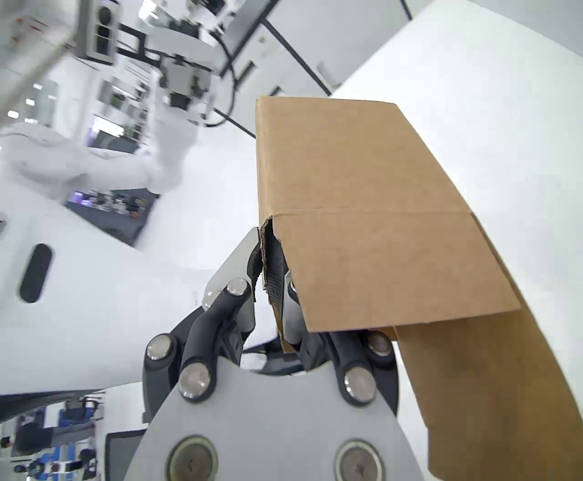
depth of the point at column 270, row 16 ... 63 cm
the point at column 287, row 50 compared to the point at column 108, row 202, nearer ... the point at column 287, row 50
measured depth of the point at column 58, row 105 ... 435 cm
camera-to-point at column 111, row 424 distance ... 221 cm
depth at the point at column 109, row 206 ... 408 cm
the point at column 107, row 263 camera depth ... 31 cm
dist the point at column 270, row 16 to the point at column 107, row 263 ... 82 cm
